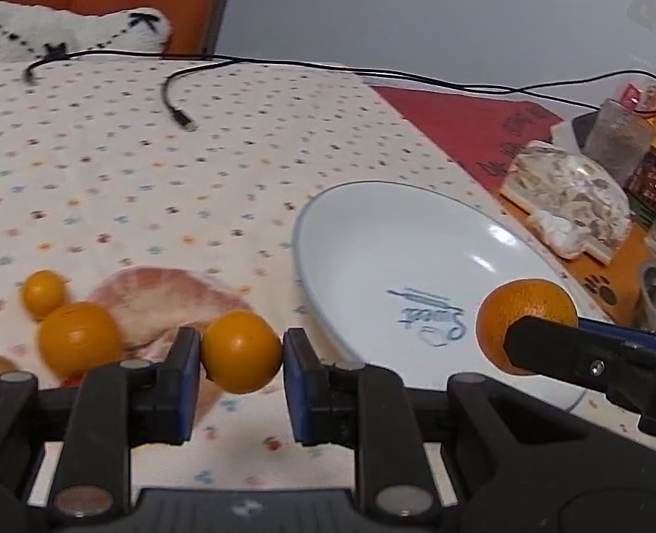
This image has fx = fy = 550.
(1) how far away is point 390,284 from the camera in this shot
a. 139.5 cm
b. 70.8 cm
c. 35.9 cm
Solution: c
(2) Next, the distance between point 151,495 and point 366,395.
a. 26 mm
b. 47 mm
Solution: b
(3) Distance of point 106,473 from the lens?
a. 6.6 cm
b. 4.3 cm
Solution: a
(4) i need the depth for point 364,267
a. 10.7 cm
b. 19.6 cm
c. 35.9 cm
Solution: c
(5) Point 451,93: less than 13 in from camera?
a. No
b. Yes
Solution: a
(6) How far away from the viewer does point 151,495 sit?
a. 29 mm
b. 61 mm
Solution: b
